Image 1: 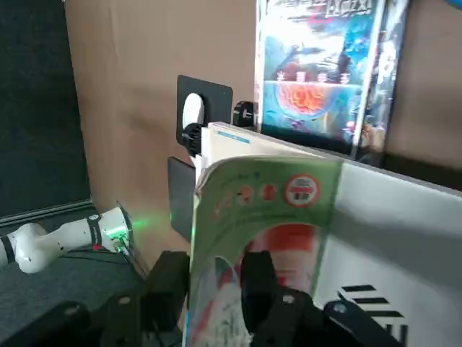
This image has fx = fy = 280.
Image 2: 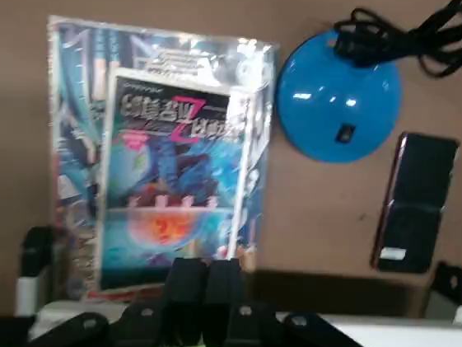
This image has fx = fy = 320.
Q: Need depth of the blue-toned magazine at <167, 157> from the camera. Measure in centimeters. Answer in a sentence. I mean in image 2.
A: Along the camera's viewing axis, the blue-toned magazine at <167, 157> is 29.9 centimeters out.
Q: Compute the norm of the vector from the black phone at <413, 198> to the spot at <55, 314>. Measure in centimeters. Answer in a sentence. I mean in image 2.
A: The distance separating the black phone at <413, 198> and the spot at <55, 314> is roughly 37.9 centimeters.
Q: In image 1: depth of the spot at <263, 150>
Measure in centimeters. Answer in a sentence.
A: The distance from the camera to the spot at <263, 150> comes out to 28.3 centimeters.
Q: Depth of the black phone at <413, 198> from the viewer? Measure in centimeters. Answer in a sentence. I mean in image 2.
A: Looking through the camera, the black phone at <413, 198> is about 37.5 centimeters away.
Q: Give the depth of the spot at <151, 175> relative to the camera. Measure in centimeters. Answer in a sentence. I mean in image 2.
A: From where the picture was taken, the spot at <151, 175> is about 29.6 centimeters away.
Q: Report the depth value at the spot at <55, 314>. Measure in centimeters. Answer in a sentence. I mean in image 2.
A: The spot at <55, 314> sits 21.6 centimeters from the camera.
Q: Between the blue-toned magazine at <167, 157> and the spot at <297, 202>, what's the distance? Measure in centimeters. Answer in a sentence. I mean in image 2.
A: A straight line from the blue-toned magazine at <167, 157> to the spot at <297, 202> would be 15.7 centimeters long.
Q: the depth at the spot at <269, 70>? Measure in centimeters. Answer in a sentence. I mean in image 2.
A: Looking through the camera, the spot at <269, 70> is about 32.2 centimeters away.
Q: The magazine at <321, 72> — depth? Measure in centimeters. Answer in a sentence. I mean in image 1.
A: Measured from the camera, the magazine at <321, 72> is 33.6 centimeters away.
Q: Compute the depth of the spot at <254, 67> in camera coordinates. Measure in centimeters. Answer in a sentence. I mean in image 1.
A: The spot at <254, 67> sits 44.5 centimeters from the camera.
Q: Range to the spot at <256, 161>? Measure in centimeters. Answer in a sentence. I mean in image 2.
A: From where the picture was taken, the spot at <256, 161> is about 33.6 centimeters away.
